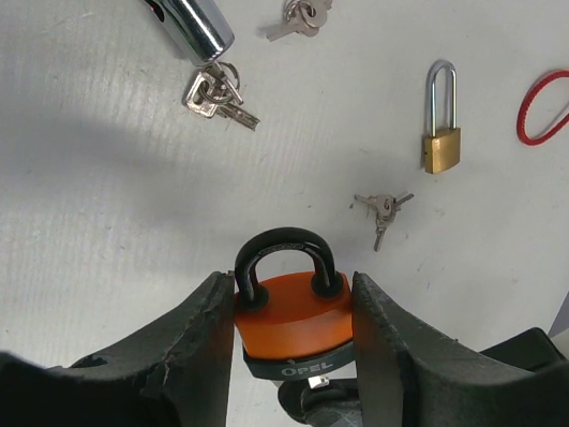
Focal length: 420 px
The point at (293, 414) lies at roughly 20 cm from the camera.
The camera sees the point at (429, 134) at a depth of 29 cm.
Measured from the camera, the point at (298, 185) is 25 cm away.
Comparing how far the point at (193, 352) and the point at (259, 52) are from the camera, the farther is the point at (259, 52).
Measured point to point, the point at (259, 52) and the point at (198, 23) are 5 cm apart.
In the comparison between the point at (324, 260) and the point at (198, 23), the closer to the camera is the point at (324, 260).
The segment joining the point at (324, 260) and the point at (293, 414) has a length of 11 cm.
